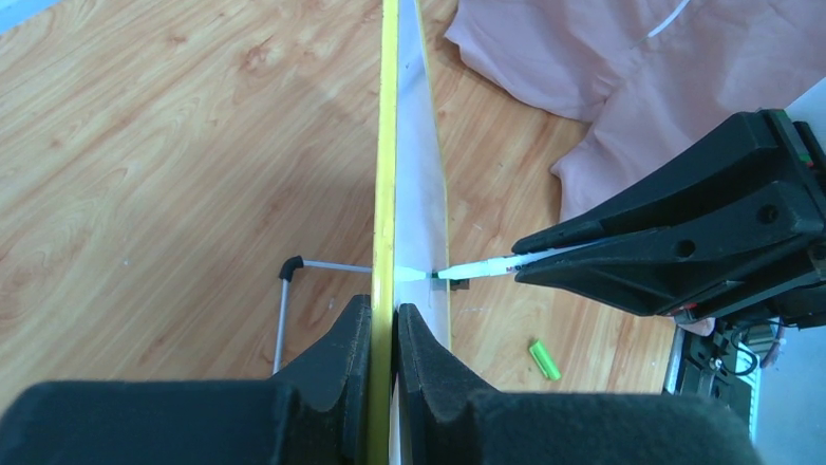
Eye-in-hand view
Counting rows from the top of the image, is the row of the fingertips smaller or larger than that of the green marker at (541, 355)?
smaller
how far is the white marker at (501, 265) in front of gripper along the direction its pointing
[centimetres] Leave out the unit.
7.7
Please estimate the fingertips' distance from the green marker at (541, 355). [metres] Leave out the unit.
0.339
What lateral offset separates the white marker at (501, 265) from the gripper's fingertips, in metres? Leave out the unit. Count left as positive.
-0.063
